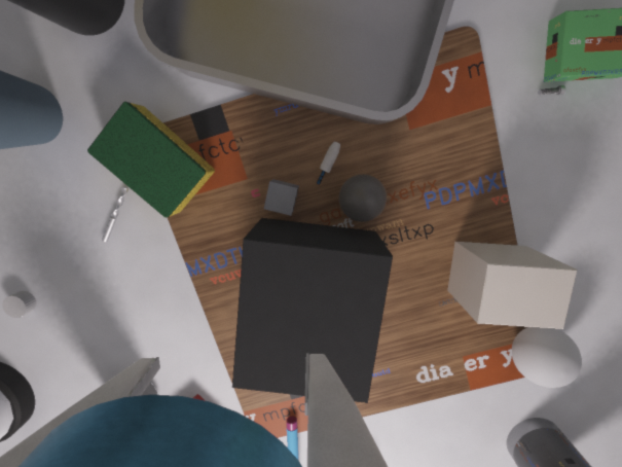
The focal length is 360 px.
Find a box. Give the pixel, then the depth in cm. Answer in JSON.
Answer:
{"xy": [308, 304], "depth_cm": 27.5}

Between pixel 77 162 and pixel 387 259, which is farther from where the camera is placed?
pixel 77 162

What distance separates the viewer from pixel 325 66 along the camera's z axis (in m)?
0.31

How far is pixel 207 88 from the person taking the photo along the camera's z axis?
0.33 m

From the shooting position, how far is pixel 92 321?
0.38 metres

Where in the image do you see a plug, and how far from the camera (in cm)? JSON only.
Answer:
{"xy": [329, 159], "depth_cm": 32.5}

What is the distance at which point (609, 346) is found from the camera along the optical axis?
0.37m

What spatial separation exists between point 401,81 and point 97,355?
1.367 ft

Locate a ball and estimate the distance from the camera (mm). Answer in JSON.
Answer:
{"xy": [546, 356], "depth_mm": 320}

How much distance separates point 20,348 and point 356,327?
370 mm

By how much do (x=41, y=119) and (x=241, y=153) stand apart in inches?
6.61

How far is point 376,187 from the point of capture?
0.30 metres

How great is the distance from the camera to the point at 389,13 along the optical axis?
30.3 cm

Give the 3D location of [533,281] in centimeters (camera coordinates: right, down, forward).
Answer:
(17.6, 3.8, 28.1)

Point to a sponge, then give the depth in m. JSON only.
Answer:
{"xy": [150, 158], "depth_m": 0.307}

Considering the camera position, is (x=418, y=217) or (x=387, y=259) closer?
(x=387, y=259)

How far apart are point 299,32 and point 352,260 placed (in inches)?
7.99

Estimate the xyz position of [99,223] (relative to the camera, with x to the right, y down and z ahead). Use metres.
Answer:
(-0.210, -0.010, 0.358)

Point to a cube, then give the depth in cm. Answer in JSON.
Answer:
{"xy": [281, 196], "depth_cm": 31.8}

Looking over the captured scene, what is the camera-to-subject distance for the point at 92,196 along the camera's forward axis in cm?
35.2

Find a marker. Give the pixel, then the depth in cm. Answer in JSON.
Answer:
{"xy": [292, 435], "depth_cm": 39.0}

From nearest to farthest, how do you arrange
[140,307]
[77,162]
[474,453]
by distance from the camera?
[77,162]
[140,307]
[474,453]

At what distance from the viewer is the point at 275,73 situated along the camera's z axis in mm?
316
